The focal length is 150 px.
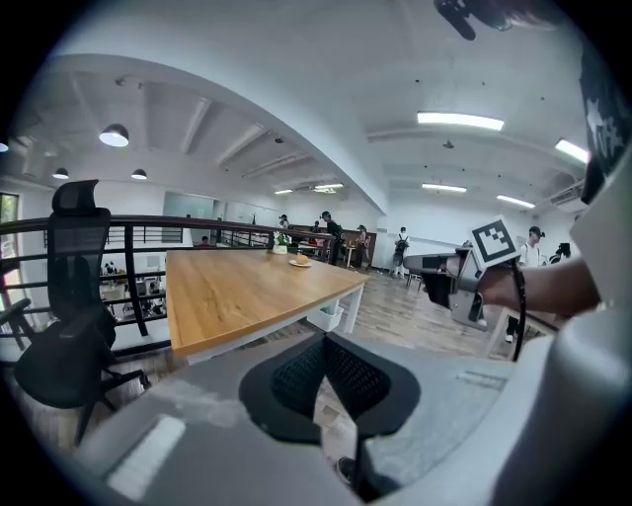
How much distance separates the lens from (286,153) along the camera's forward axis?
431.6 cm

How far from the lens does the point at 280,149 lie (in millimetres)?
4109

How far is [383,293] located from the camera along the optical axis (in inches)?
115.84

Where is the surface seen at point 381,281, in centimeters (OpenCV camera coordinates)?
(173.5, 71.7, 392.4)

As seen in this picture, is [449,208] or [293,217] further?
[293,217]

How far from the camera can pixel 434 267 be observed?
196 mm

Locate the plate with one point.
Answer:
[299,262]

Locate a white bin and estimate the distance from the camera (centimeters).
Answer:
(325, 315), 143.1 centimeters

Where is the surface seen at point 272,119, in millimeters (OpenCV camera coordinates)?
(-498, -1449, 1217)

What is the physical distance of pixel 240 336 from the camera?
0.294m

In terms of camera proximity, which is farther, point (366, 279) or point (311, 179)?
point (311, 179)

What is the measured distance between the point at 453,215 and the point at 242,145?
283.01 inches

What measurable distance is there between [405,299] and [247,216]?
6.463m

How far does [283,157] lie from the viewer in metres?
4.485

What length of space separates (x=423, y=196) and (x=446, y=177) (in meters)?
1.054

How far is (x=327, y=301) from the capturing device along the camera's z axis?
0.590 metres

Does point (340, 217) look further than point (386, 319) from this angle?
Yes

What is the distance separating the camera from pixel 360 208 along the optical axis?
5.535m

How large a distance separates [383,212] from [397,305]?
3.447m
